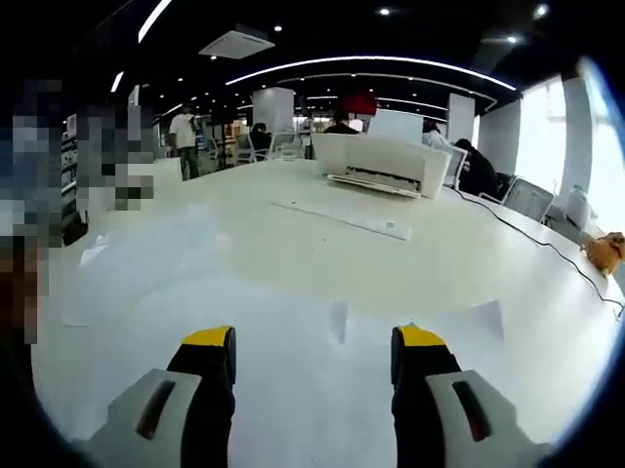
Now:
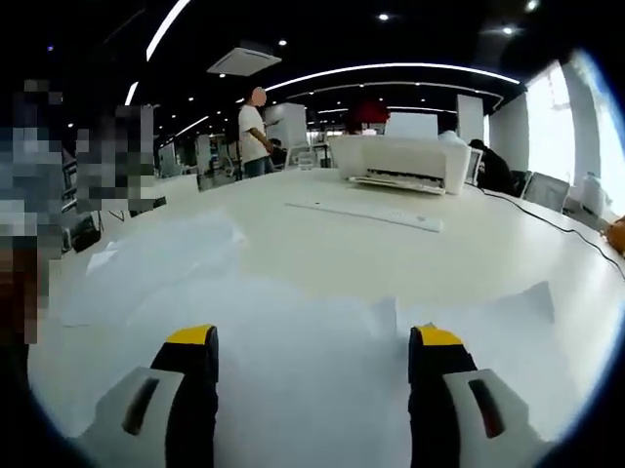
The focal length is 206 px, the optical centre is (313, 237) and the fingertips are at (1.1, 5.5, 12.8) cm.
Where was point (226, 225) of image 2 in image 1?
[208, 223]
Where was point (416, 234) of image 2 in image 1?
[383, 241]
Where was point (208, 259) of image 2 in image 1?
[193, 258]
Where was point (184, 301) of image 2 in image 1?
[174, 300]
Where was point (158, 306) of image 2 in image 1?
[152, 305]
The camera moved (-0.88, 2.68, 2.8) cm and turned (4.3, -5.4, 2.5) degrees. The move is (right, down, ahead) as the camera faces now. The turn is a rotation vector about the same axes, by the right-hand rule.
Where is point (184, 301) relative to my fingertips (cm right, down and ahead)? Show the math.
Match in image 1: (174, 300)
Lens distortion: too large to triangulate
Estimated depth ~ 15.0 cm
Right of the camera ~ -11.4 cm
Down from the camera ~ 5.7 cm
Offset = (right, down, depth) - fingertips = (-11.4, 5.7, 15.0) - (1.1, 5.5, 12.8) = (-12.5, 0.2, 2.2) cm
Between the fingers? no
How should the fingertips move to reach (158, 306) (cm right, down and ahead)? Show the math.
Match in image 1: (152, 305)
Lens distortion: too large to triangulate
Estimated depth ~ 14.1 cm
Right of the camera ~ -14.1 cm
Down from the camera ~ 6.4 cm
Offset = (right, down, depth) - fingertips = (-14.1, 6.4, 14.1) - (1.1, 5.5, 12.8) = (-15.2, 0.9, 1.3) cm
Between the fingers? no
